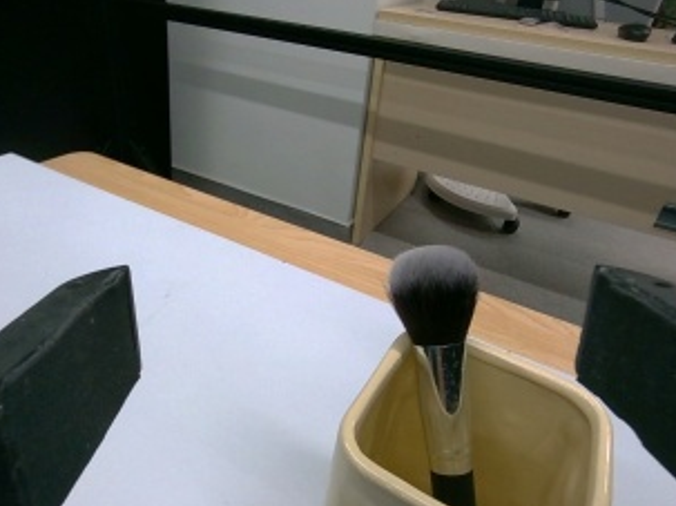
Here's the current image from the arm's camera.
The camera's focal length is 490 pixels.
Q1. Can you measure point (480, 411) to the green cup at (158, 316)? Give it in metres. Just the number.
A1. not in this picture

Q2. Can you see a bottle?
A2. no

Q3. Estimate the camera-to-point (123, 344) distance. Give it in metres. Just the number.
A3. 0.083

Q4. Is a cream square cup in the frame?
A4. yes

